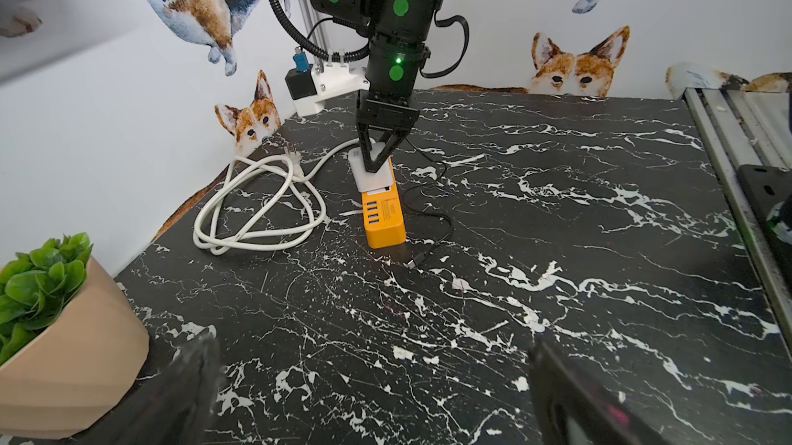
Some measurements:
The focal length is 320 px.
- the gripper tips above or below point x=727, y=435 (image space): above
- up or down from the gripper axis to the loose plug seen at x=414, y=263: down
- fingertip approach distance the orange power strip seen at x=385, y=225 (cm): 26
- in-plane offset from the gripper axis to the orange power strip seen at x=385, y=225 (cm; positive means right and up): (1, -14)
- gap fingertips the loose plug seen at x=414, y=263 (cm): 29
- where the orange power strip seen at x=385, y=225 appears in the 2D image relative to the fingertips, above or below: above
